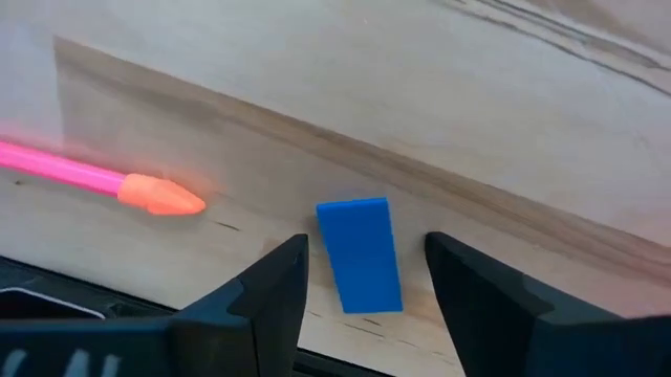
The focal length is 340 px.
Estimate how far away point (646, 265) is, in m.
0.099
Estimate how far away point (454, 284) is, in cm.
8.8
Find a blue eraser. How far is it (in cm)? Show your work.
Location: (359, 254)
Endpoints: (330, 261), (395, 252)
Span in pixels = sqrt((395 - 330)^2 + (261 - 252)^2) = 66 px
True span ≈ 1.9 cm
Distance from the camera = focal length * true span / span in pixels = 340 * 1.9 / 66 = 9.8 cm
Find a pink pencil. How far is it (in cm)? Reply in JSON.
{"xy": [100, 185], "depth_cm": 9.2}
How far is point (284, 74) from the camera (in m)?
0.078
